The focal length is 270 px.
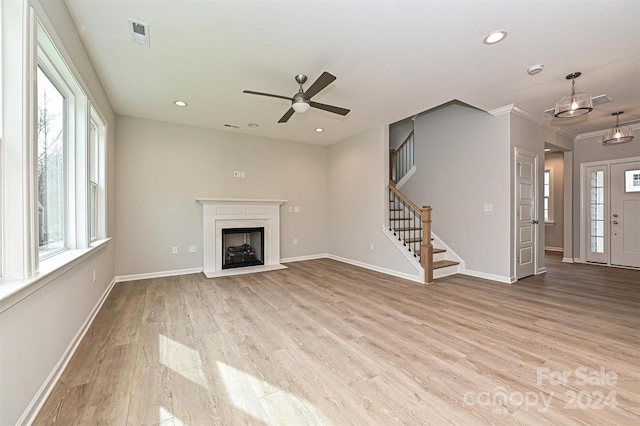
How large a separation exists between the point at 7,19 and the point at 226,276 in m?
3.93

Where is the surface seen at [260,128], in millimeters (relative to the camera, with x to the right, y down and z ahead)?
(-1153, -1638, 5223)

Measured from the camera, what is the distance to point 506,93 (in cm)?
371

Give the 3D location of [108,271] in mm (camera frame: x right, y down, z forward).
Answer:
(-3027, 837, 3857)

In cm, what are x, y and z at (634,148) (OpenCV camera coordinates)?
(609, -125, 521)

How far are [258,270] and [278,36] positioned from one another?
12.9 ft

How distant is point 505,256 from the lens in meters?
4.32

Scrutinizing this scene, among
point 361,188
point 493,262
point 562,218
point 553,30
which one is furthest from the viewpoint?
point 562,218

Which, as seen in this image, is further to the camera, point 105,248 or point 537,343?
point 105,248

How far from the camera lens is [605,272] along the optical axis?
16.4 ft

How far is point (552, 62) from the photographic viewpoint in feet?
9.61

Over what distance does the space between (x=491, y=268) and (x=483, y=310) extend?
5.48 ft

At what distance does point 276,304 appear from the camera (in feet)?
11.0

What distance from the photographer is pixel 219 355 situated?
2.19 m

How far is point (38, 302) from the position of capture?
65.2 inches

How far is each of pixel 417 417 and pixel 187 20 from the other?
10.9 ft

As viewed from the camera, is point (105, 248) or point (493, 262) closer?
point (105, 248)

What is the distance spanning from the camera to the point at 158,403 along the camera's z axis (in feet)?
5.36

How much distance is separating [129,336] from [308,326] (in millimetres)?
1668

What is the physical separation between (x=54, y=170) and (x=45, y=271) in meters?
1.13

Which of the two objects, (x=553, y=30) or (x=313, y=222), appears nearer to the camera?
(x=553, y=30)

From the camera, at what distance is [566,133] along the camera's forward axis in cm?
558

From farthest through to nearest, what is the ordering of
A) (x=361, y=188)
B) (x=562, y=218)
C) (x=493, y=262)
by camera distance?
(x=562, y=218), (x=361, y=188), (x=493, y=262)
